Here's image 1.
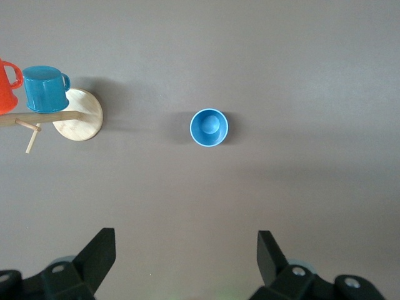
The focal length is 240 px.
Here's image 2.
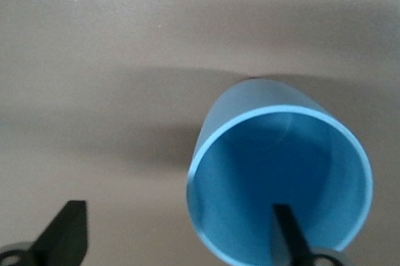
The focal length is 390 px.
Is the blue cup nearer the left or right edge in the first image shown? left
